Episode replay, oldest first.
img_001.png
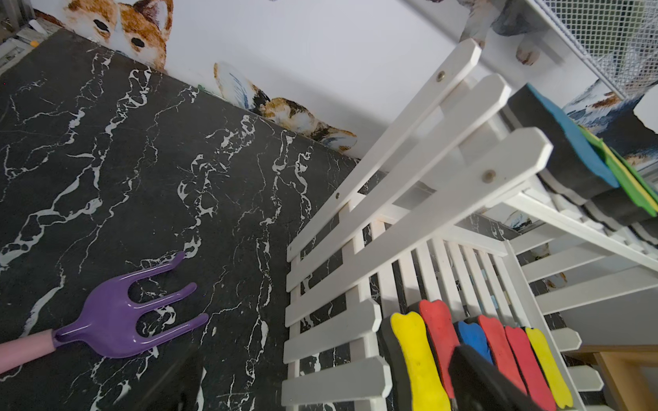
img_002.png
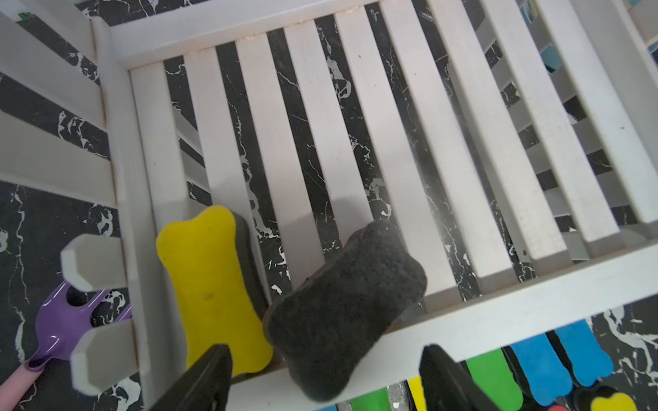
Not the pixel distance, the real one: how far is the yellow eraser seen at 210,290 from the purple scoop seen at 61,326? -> Somewhere around 24.6 cm.
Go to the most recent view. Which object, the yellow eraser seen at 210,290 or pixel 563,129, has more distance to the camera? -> Pixel 563,129 is the more distant one.
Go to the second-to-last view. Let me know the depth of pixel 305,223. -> I'd estimate 40.9 cm.
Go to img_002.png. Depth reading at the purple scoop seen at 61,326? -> Depth: 24.1 cm.
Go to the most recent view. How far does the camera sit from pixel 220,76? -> Close to 15.0 cm.
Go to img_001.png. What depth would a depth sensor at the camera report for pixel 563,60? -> It's about 44.4 cm away.
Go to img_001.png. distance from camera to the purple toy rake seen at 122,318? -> Approximately 23.7 cm.
